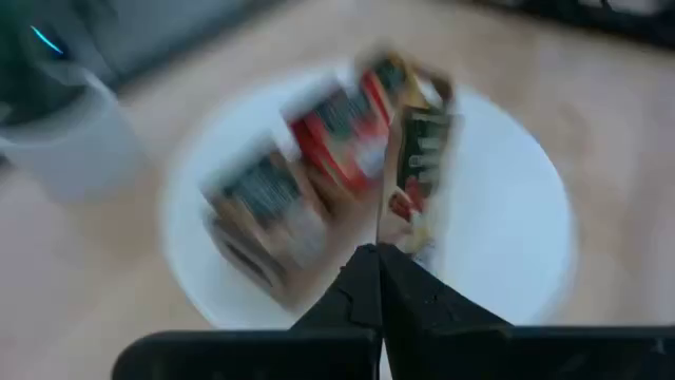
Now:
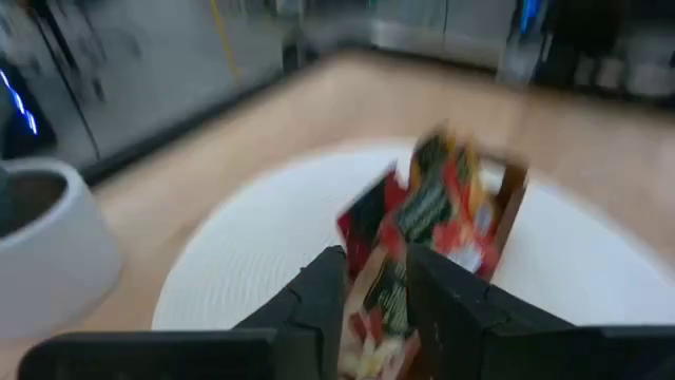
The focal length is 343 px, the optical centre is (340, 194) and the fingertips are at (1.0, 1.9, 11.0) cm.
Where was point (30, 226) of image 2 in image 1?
[64, 124]
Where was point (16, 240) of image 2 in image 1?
[56, 141]
